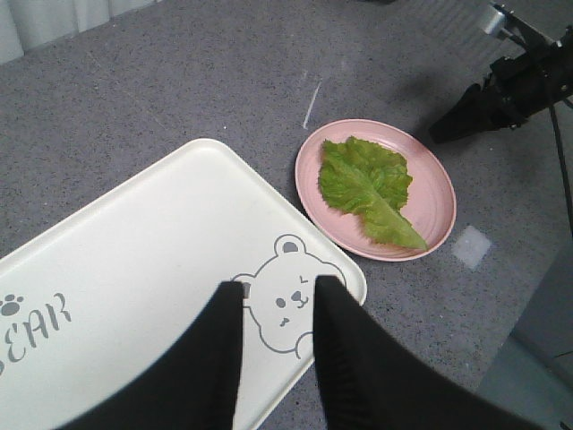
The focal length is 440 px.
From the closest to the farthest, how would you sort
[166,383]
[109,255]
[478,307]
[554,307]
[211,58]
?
[166,383], [109,255], [478,307], [211,58], [554,307]

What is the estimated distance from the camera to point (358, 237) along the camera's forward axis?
49.8 centimetres

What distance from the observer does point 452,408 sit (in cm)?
6.3

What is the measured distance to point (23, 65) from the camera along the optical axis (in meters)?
0.538

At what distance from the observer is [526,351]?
52.40 inches

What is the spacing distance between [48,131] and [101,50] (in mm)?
144

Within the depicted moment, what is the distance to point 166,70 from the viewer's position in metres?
0.578

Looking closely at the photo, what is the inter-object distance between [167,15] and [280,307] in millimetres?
449

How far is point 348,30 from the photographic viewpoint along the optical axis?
698mm

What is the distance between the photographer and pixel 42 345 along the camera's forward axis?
37.6 centimetres

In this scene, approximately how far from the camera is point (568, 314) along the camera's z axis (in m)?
1.129

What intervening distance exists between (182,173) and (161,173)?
22 millimetres

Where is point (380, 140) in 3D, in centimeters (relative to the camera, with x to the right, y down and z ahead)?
(13.4, -7.3, 57.3)

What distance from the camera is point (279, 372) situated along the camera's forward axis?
1.318 ft

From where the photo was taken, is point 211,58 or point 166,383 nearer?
point 166,383

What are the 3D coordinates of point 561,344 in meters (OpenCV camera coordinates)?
(0.778, 0.403, 1.211)

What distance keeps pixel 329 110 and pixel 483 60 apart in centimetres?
31.1

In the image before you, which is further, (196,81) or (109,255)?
(196,81)

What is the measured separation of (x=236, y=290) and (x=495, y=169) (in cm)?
58.0

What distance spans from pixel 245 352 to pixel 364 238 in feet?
0.605

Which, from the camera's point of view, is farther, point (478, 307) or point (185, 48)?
point (185, 48)

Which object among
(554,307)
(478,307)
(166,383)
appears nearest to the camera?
(166,383)

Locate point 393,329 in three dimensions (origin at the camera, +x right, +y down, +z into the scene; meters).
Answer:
(0.119, 0.135, 0.450)
